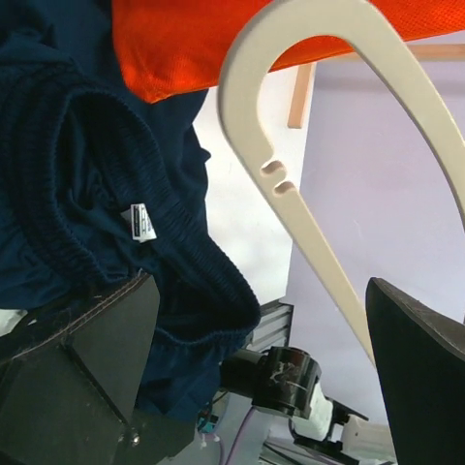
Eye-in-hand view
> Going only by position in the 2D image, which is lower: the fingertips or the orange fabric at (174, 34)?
The fingertips
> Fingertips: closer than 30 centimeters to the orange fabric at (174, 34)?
Yes
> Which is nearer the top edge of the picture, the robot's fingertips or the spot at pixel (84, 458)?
The robot's fingertips
